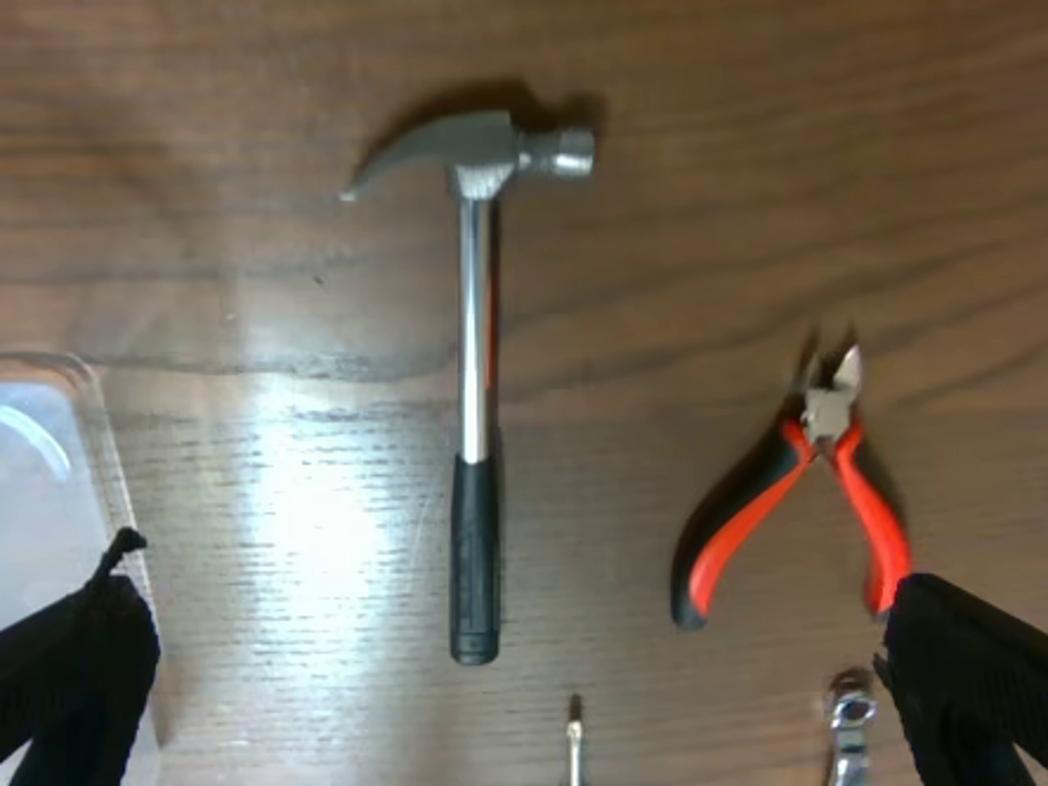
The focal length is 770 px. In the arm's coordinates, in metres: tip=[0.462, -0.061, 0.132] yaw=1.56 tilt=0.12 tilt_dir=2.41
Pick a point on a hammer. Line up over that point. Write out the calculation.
Hammer: at (485, 149)
Where the gripper would land: (477, 322)
Offset right in the image ≈ 0.002 m
Offset up in the image ≈ 0.050 m
Image right, in the arm's axes = (cos(yaw), sin(yaw)) = (cos(1.56), sin(1.56)) = (0.011, 1.000)
Image up, in the arm's axes = (-sin(yaw), cos(yaw)) = (-1.000, 0.011)
Move = offset right × image right + offset up × image up = 0.002 × (0.011, 1.000) + 0.050 × (-1.000, 0.011) = (-0.050, 0.003) m
Target = tip + move = (0.462, -0.061) + (-0.050, 0.003) = (0.412, -0.058) m
Length of the move = √((-0.050)² + 0.003²) = 0.050 m
Lined up before the move (within 0.02 m)? 0.050 ≥ 0.02, so no
